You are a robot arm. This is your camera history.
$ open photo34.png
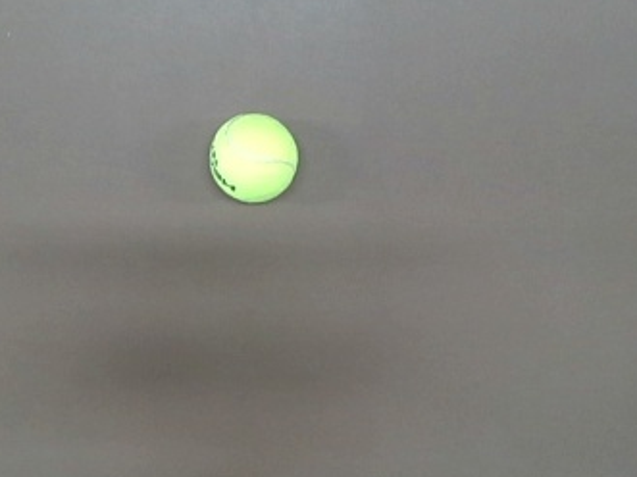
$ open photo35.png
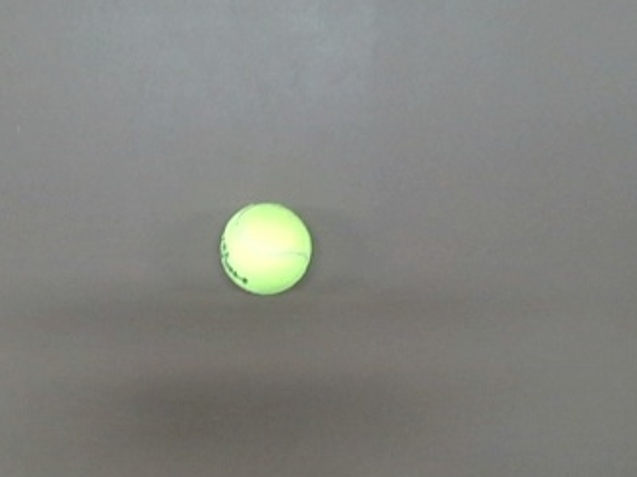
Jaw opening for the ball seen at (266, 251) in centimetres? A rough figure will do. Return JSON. {"value_cm": 7}
